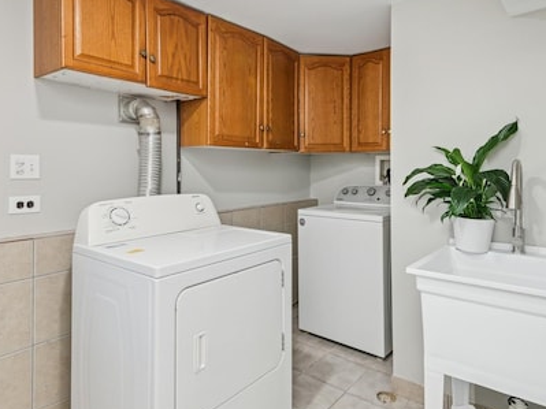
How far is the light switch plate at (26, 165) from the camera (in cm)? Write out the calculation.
Edges: (9, 167), (40, 167)
Actual span ≈ 14.8 cm
Span in the image = 40 - 9 = 31 px
Focal length ≈ 370 px
Depth = focal length * actual span / span in the image = 370 * 14.8 / 31 = 176.6 cm
